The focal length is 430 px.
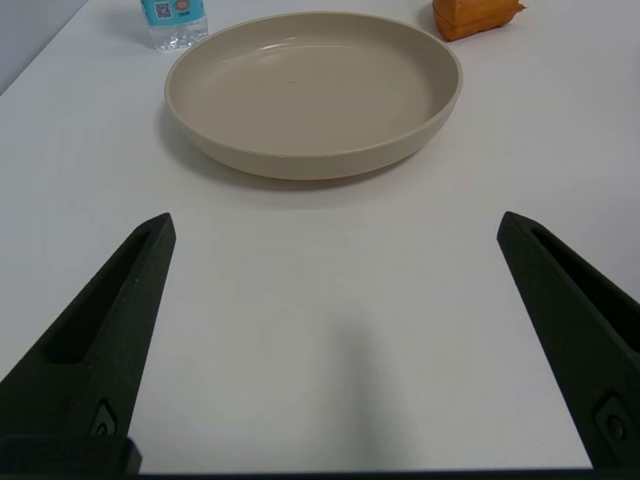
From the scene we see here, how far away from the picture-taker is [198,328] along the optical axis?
0.207m

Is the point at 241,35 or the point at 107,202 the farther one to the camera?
the point at 241,35

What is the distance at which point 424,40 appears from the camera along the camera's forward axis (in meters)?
0.344

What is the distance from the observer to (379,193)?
270 mm

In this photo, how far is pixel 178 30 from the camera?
413mm

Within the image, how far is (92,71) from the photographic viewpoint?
40.3cm

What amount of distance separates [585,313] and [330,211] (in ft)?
0.603

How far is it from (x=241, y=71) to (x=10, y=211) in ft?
0.678

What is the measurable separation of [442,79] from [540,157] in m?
0.091

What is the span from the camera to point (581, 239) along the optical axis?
0.784ft

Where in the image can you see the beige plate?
[251,150]

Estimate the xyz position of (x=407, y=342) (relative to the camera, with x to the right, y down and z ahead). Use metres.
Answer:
(0.040, 0.047, 0.199)

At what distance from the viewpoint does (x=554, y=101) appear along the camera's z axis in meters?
0.337

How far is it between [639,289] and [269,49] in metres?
0.328

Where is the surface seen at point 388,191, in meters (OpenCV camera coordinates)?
(0.042, -0.030, 0.271)

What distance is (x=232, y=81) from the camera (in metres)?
0.359

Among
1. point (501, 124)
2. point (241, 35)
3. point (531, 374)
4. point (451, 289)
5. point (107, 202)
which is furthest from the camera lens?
point (241, 35)

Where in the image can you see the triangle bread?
[473,15]

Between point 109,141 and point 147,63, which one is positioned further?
point 147,63
